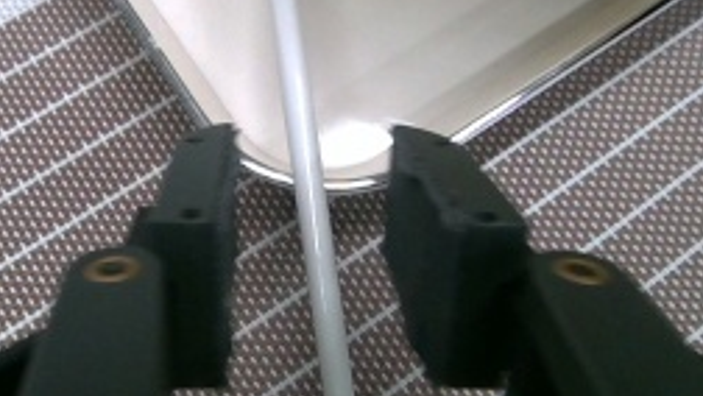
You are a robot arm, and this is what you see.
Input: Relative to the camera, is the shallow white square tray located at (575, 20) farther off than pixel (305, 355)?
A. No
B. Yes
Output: B
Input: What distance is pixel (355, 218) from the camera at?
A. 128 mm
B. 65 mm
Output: A
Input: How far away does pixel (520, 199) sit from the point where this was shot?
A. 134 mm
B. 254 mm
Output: A
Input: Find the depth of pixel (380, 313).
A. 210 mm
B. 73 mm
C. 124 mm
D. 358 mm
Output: C
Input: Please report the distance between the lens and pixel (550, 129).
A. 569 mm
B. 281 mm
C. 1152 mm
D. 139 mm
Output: D
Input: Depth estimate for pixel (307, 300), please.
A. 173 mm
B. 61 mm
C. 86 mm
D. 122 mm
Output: D
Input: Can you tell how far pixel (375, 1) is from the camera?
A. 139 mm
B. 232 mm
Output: A
